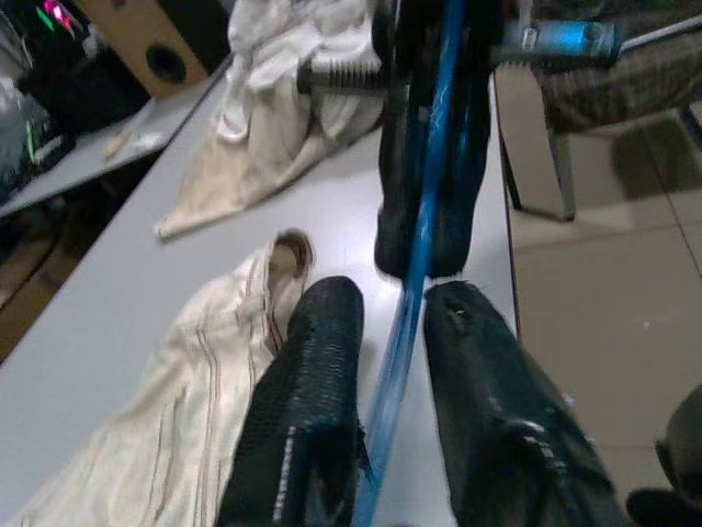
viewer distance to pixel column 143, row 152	1003 mm.
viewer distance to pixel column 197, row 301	370 mm.
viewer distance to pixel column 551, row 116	1072 mm.
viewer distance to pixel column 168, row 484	288 mm.
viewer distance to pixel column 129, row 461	324 mm.
